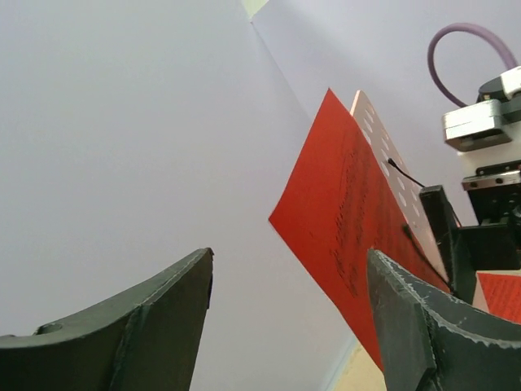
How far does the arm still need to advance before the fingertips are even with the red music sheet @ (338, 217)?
4.5 cm
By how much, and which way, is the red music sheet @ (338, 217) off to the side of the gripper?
right: 2.6 cm
